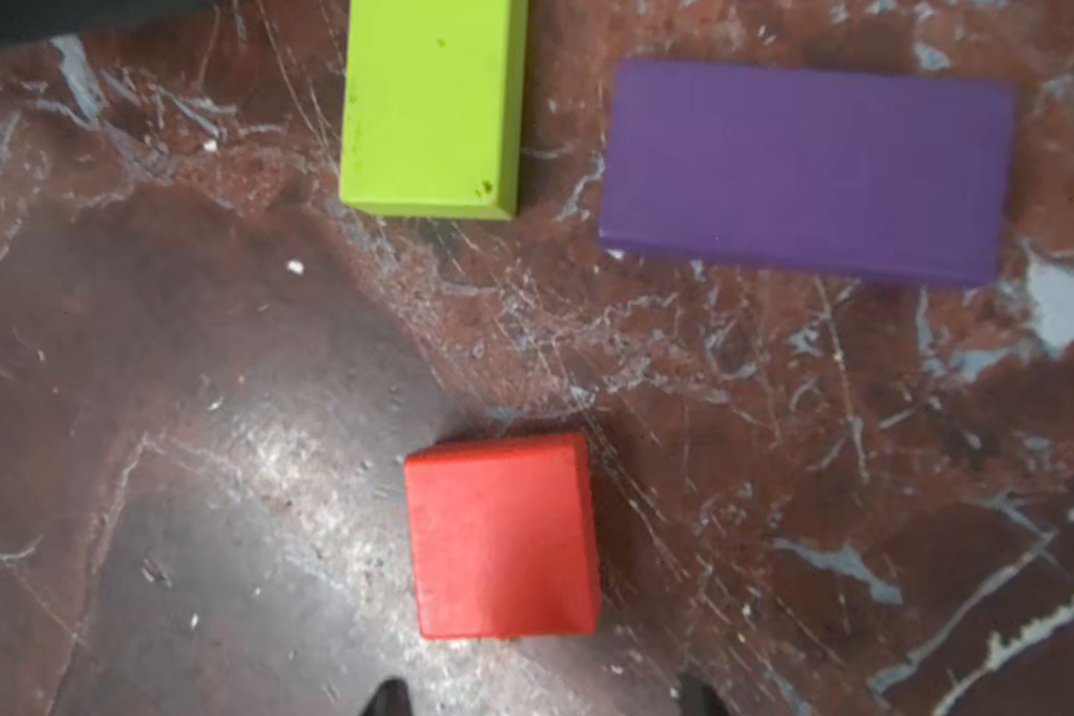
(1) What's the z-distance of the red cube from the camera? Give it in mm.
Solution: about 118 mm
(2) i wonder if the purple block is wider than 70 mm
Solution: no
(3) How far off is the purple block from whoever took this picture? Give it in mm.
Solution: about 110 mm
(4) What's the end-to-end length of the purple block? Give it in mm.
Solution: about 60 mm
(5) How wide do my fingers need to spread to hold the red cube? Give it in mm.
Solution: about 31 mm
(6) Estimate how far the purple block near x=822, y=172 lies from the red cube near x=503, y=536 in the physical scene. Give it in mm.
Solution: about 76 mm
